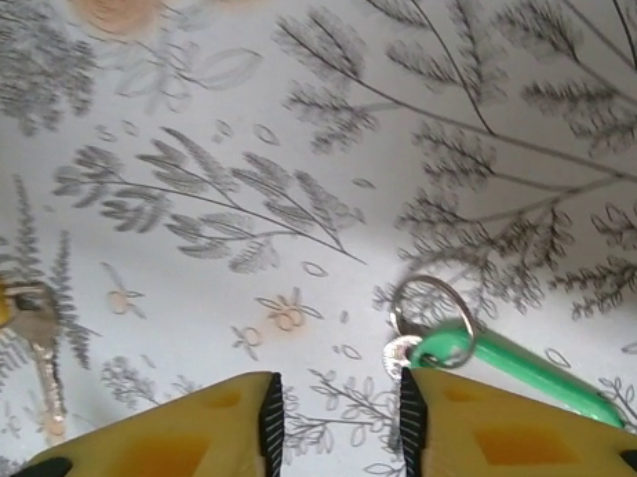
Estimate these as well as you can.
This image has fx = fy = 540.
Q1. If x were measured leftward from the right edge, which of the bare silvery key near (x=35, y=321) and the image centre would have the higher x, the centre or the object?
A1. The object.

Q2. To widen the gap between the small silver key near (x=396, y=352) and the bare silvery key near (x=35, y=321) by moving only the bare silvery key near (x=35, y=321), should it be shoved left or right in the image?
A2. Left.

